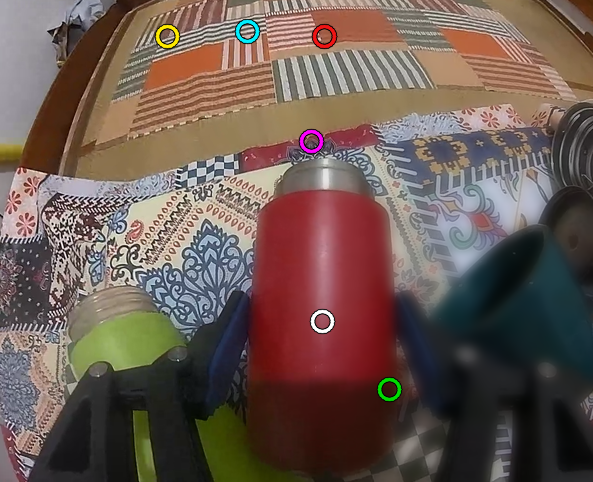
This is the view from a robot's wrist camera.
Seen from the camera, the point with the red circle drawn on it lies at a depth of 50 centimetres.
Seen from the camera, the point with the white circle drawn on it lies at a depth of 9 centimetres.
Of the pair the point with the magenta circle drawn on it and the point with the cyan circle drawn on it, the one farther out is the point with the cyan circle drawn on it.
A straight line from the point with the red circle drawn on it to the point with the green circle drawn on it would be 63 centimetres long.
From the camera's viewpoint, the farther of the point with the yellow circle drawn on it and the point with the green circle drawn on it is the point with the yellow circle drawn on it.
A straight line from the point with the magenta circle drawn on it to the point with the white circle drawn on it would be 36 centimetres long.
